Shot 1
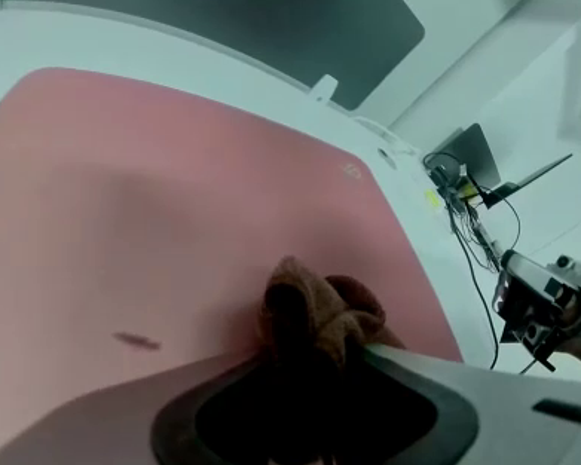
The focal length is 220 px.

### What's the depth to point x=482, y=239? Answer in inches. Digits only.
28.9

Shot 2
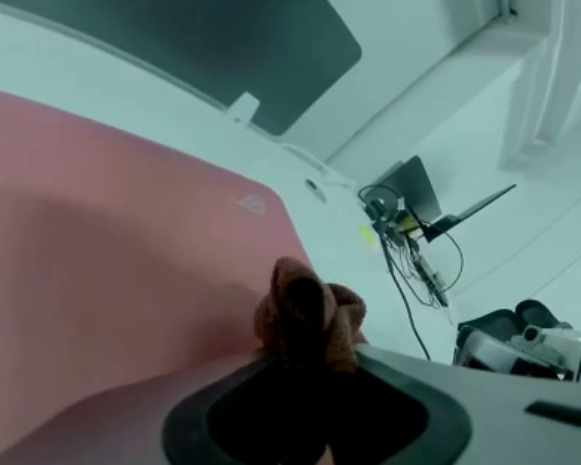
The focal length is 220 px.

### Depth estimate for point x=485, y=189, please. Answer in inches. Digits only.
48.6

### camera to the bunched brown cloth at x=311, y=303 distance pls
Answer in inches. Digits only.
3.4

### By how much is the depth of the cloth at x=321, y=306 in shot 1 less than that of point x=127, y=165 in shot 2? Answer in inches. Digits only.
2.9

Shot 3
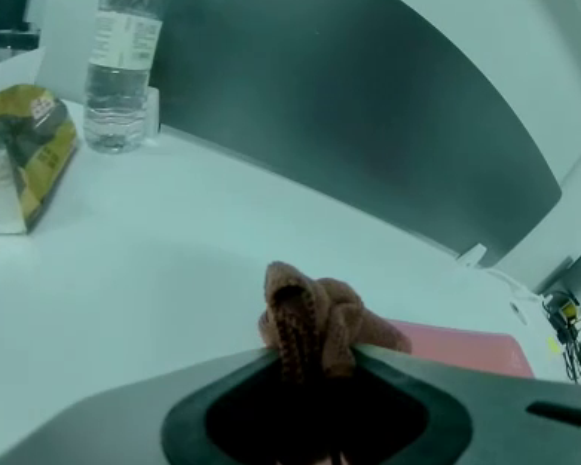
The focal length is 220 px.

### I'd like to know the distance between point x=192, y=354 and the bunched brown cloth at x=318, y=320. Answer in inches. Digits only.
3.0

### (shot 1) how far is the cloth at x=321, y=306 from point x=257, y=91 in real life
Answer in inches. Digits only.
12.6

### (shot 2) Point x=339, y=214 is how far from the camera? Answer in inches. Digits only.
19.0

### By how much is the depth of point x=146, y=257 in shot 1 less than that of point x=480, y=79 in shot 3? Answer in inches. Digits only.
3.0

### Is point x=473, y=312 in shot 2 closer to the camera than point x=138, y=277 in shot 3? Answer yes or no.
no

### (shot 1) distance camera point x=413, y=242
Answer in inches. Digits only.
12.2

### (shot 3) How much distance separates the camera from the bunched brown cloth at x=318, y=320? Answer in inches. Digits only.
3.4

